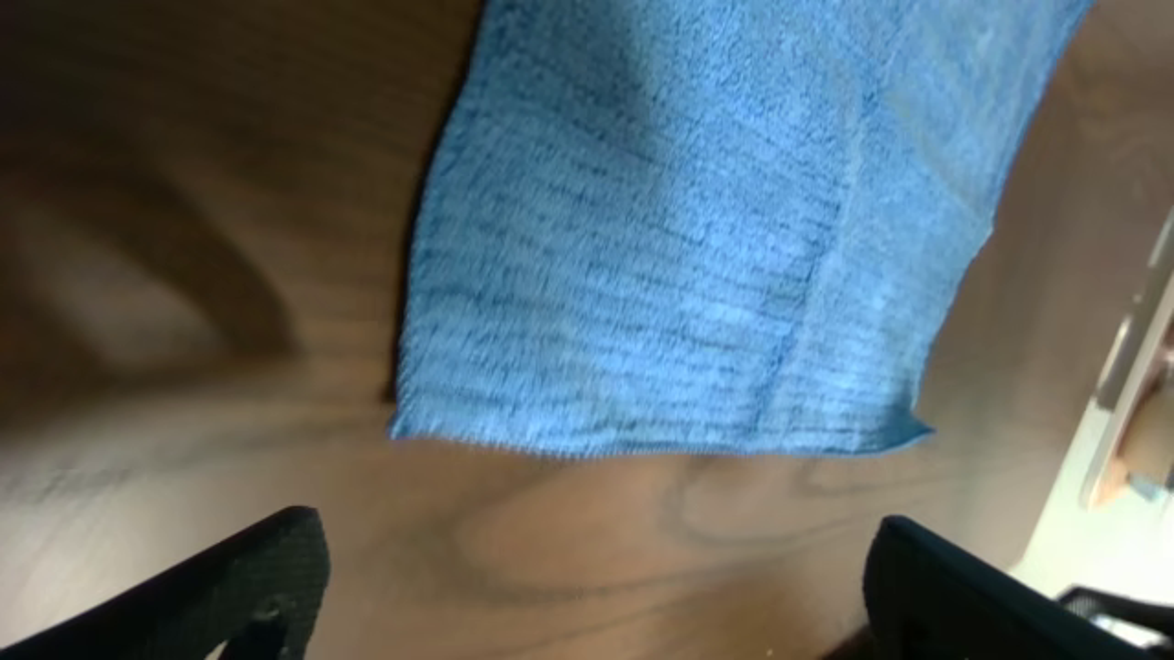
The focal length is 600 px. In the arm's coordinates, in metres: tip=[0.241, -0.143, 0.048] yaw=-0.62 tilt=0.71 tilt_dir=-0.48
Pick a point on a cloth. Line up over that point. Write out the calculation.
Cloth: pixel (723, 162)
Going straight down, the gripper lands at: (432, 415)
Error right in the image ≈ 0.096 m
Error up in the image ≈ 0.050 m
Image right, in the arm's axes = (cos(yaw), sin(yaw)) = (cos(-0.62), sin(-0.62)) = (0.814, -0.581)
Image up, in the arm's axes = (-sin(yaw), cos(yaw)) = (0.581, 0.814)
Move = error right × image right + error up × image up = 0.096 × (0.814, -0.581) + 0.050 × (0.581, 0.814) = (0.107, -0.015) m
Goal = tip + move = (0.241, -0.143) + (0.107, -0.015) = (0.348, -0.158) m
Distance to move = √(0.107² + (-0.015)²) = 0.108 m
Lined up before the move (within 0.02 m)? 0.108 ≥ 0.02, so no
